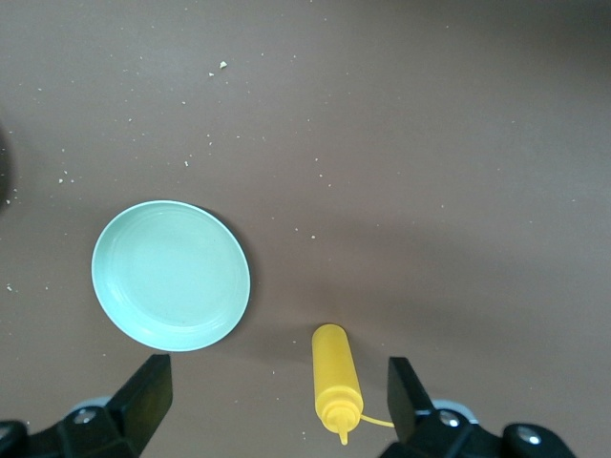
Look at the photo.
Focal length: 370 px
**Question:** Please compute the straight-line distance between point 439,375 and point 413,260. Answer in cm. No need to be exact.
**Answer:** 17 cm

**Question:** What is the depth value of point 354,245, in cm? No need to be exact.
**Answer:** 47 cm

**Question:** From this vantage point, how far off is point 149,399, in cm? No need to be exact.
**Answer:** 13 cm

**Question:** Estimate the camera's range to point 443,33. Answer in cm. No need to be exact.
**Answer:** 41 cm

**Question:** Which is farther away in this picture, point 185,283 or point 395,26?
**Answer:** point 185,283

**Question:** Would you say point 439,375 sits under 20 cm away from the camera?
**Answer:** no

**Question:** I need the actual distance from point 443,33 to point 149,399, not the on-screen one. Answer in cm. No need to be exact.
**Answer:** 45 cm

